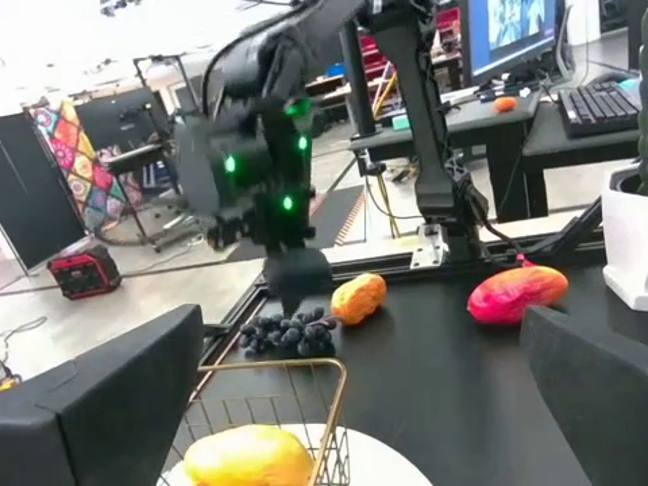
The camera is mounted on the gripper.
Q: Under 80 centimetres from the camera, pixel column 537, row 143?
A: no
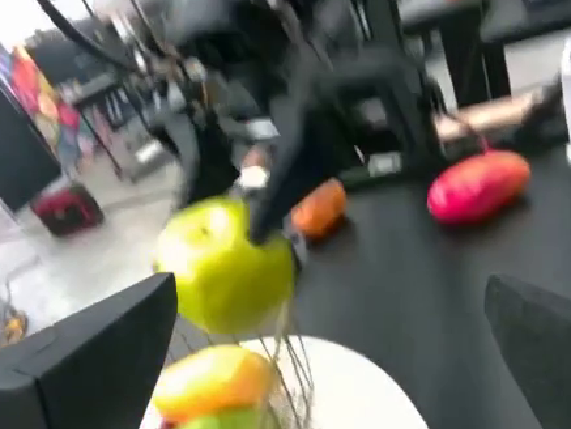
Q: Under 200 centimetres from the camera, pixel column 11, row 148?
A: no
